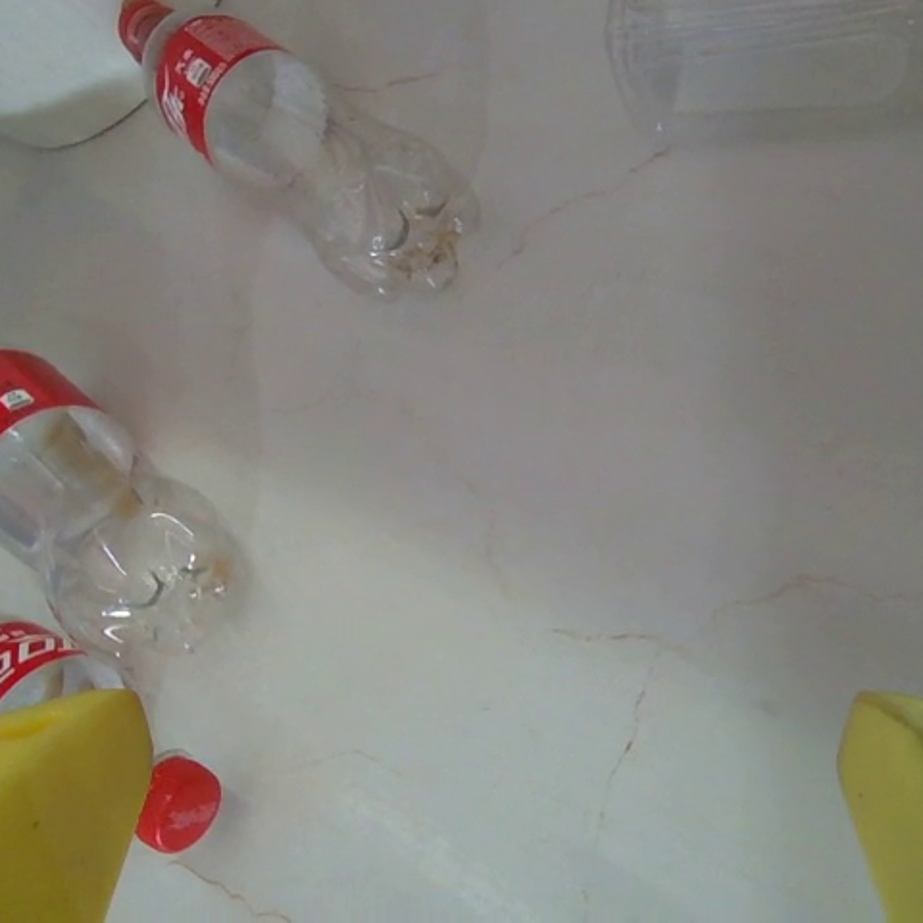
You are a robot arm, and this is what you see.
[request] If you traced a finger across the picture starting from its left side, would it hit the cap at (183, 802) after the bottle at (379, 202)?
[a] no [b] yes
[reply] [a]
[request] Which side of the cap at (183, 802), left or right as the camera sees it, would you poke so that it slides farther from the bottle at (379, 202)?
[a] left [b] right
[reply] [b]
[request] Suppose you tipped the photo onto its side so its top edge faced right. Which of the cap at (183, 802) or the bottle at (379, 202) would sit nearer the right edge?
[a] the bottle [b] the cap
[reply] [a]
